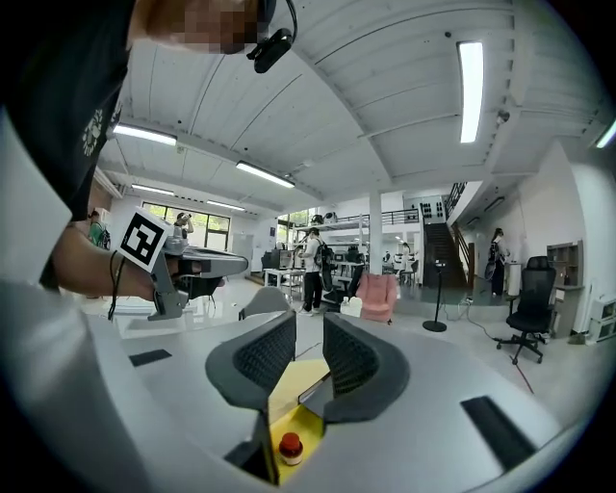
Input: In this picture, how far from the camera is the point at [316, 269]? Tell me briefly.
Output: 2.8 m, roughly.
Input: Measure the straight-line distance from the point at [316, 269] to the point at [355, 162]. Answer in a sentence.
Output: My estimate is 2.2 m.
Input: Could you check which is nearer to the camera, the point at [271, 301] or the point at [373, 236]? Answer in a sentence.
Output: The point at [271, 301] is nearer the lens.
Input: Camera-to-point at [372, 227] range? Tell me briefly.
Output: About 3.0 m.
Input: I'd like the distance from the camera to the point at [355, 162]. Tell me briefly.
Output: Approximately 2.5 m.
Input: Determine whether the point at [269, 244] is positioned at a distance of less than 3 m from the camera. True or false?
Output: false
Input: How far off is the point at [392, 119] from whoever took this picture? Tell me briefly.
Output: Roughly 1.4 m from the viewpoint.
